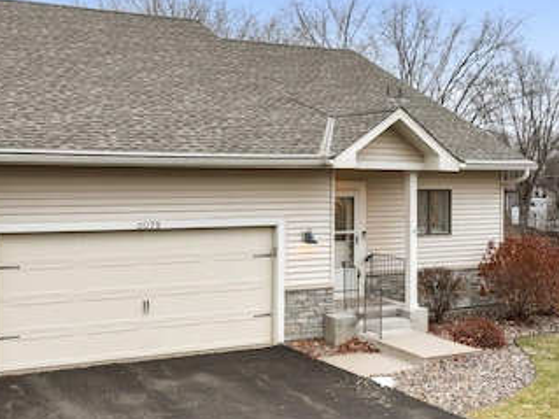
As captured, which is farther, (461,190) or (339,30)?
(339,30)

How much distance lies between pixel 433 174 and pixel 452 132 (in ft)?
5.41

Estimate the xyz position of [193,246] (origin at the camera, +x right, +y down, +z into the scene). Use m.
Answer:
(-1.43, 0.59, 10.57)

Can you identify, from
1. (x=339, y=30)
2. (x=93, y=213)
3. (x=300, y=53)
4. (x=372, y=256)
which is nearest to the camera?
(x=93, y=213)

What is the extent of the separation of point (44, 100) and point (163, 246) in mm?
3102

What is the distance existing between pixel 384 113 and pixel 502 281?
4814 millimetres

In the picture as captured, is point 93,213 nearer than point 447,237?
Yes

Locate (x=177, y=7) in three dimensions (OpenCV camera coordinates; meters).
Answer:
(-5.13, -10.16, 31.54)

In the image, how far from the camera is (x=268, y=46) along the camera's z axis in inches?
646

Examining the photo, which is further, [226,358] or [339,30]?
[339,30]

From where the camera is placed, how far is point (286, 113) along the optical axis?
12.5 meters

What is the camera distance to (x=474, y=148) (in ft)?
49.4

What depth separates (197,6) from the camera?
104 ft

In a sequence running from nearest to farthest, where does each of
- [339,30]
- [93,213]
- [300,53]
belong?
1. [93,213]
2. [300,53]
3. [339,30]

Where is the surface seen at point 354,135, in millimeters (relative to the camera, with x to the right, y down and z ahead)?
(1294, -1294, 11193)

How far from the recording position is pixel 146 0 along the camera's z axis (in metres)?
31.1

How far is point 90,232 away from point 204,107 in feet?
11.1

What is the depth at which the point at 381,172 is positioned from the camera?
13770 millimetres

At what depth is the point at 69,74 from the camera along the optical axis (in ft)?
37.7

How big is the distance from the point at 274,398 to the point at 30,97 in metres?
6.13

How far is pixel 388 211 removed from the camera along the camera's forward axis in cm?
1402

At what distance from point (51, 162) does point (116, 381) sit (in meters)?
3.24

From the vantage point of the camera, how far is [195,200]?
1047 cm
